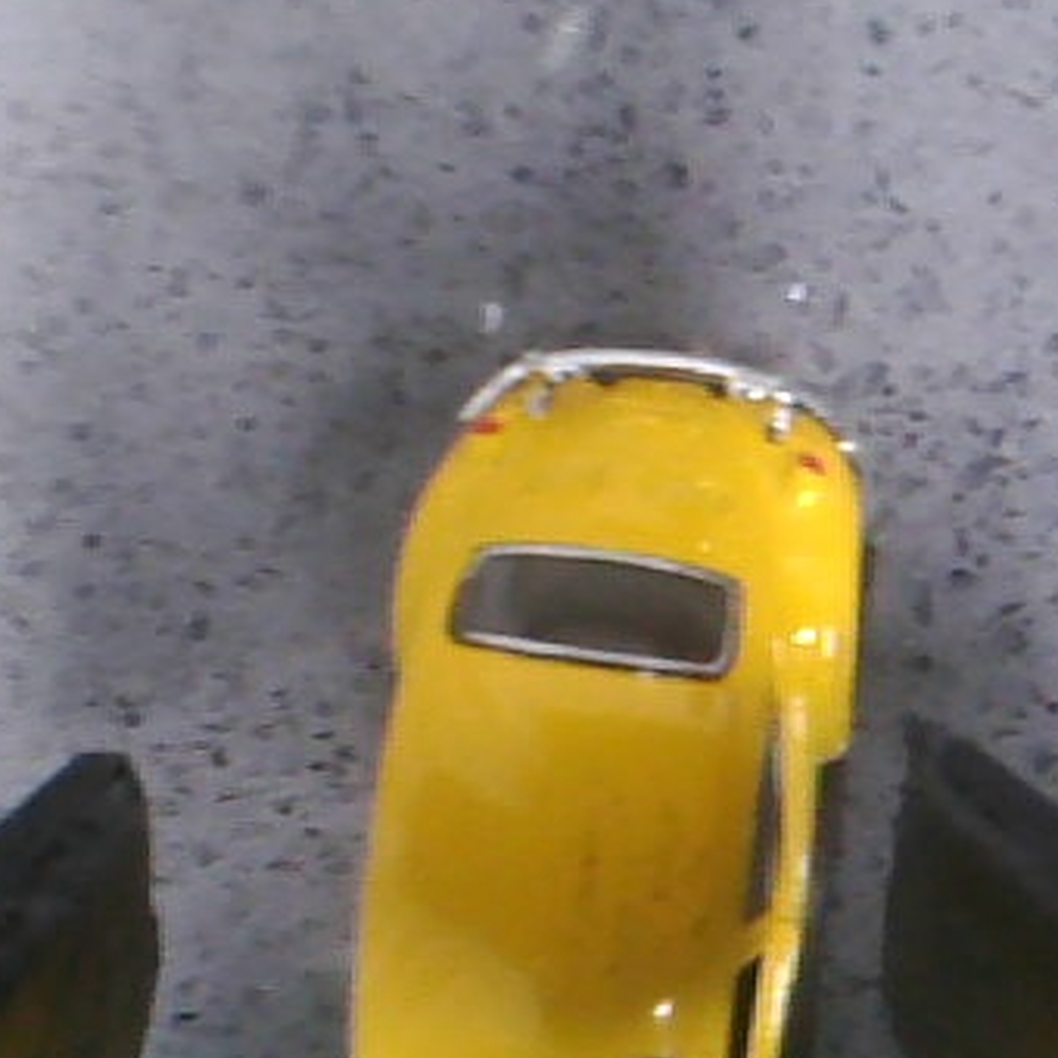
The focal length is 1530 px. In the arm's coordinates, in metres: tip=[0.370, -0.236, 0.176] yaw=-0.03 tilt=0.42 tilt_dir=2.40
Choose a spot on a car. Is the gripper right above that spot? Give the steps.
Car: at (633, 555)
Going straight down, the gripper lands at: (553, 869)
Gap right in the picture ≈ 0.004 m
Gap up in the picture ≈ 0.026 m
Picture right, in the arm's axes = (cos(yaw), sin(yaw)) = (cos(-0.03), sin(-0.03)) = (1.000, -0.030)
Picture up, in the arm's axes = (-sin(yaw), cos(yaw)) = (0.030, 1.000)
Move = gap right × picture right + gap up × picture up = 0.004 × (1.000, -0.030) + 0.026 × (0.030, 1.000) = (0.005, 0.026) m
Target = tip + move = (0.370, -0.236) + (0.005, 0.026) = (0.375, -0.210) m
Distance to move = √(0.005² + 0.026²) = 0.026 m
Lined up (within 0.02 m)? 0.026 ≥ 0.02, so no
